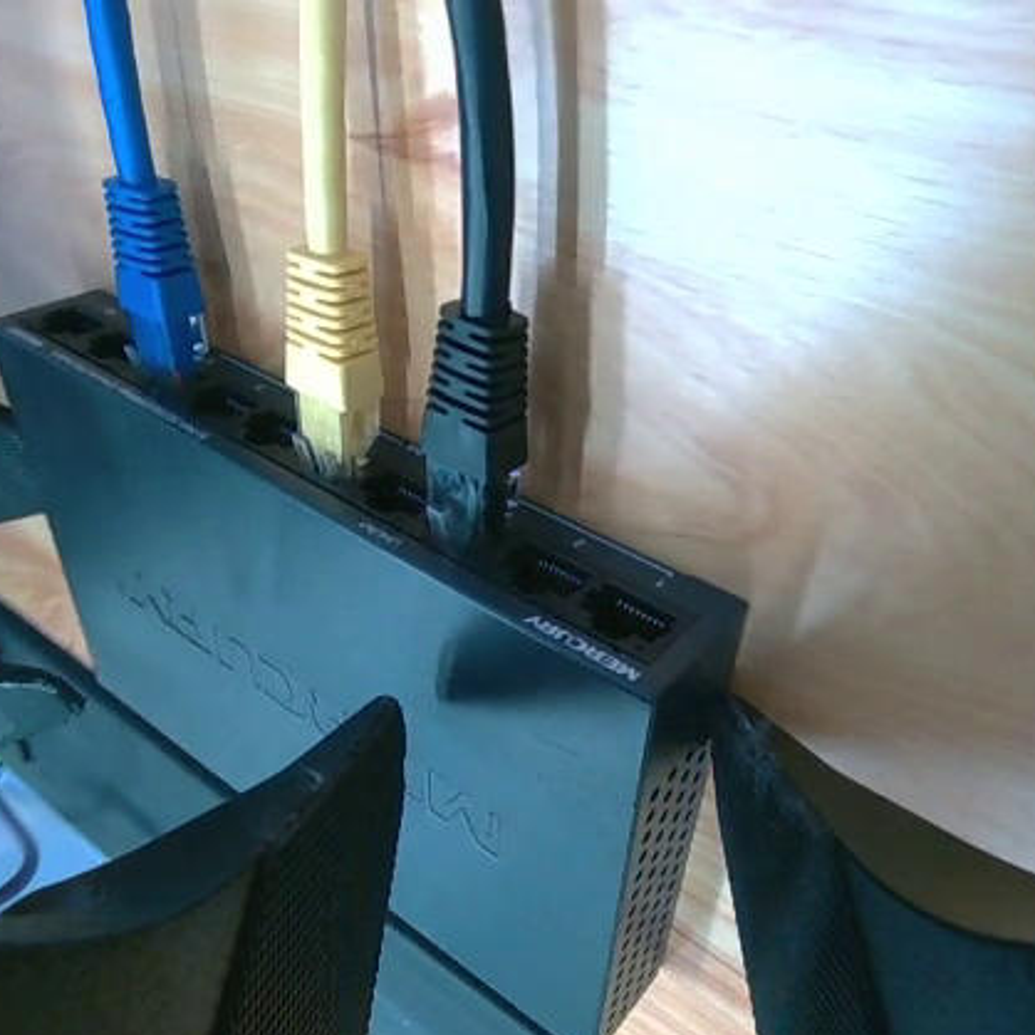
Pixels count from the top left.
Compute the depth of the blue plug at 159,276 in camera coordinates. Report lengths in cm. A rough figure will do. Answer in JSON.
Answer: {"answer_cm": 16}
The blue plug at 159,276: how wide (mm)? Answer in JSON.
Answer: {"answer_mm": 13}
